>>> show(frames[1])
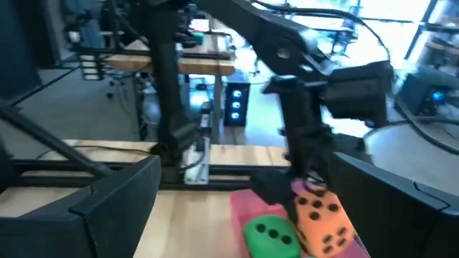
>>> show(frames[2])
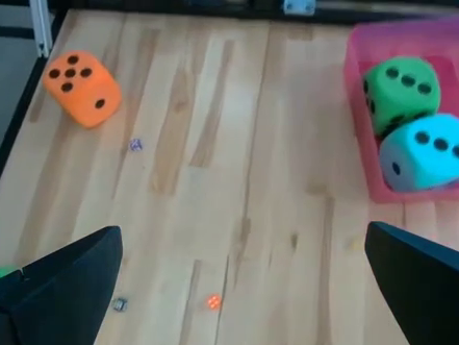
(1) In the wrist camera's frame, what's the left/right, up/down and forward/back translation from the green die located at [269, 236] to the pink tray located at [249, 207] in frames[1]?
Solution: left by 2.5cm, up by 1.5cm, forward by 9.2cm
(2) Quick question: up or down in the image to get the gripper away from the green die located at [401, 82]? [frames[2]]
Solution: down
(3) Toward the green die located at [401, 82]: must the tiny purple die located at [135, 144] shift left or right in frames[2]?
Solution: right
